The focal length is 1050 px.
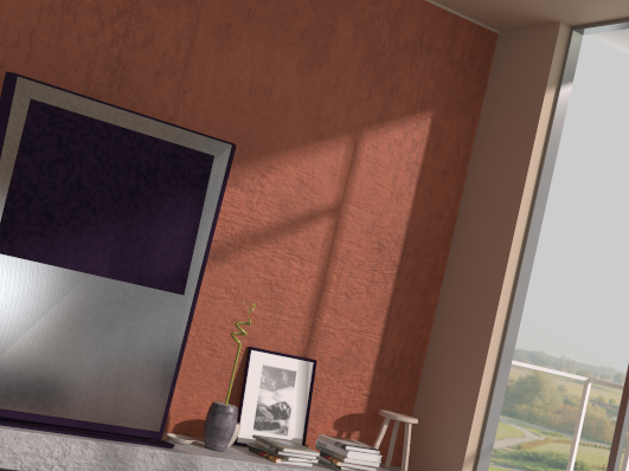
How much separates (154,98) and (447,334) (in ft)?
7.66

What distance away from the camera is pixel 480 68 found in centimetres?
677

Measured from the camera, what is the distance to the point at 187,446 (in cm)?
547

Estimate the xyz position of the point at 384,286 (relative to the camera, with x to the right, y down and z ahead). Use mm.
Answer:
(434, 319, 6490)

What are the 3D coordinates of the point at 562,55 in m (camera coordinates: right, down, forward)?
(1.51, -1.11, 6.36)

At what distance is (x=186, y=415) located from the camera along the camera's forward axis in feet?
19.2

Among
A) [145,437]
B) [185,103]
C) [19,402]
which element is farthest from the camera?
[185,103]

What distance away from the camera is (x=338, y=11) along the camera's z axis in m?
6.21

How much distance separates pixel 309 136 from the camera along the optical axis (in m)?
6.16

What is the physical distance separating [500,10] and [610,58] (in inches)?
699

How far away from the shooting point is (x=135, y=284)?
5.20 meters

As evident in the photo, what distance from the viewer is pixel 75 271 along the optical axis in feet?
16.6

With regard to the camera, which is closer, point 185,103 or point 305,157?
point 185,103

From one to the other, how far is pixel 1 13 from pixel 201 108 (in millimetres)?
1148

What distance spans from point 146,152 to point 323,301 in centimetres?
158

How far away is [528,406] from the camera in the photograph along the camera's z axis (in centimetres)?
2256

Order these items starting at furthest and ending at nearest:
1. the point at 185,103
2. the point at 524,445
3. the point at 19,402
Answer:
1. the point at 524,445
2. the point at 185,103
3. the point at 19,402

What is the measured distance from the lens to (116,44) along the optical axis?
5544 mm

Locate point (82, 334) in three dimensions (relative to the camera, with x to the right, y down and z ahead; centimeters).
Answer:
(-110, 47, 506)

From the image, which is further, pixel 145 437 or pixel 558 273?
pixel 558 273

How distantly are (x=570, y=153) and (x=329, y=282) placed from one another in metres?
17.8

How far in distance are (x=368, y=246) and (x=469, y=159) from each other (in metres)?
0.95

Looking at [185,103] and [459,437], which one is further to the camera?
[459,437]
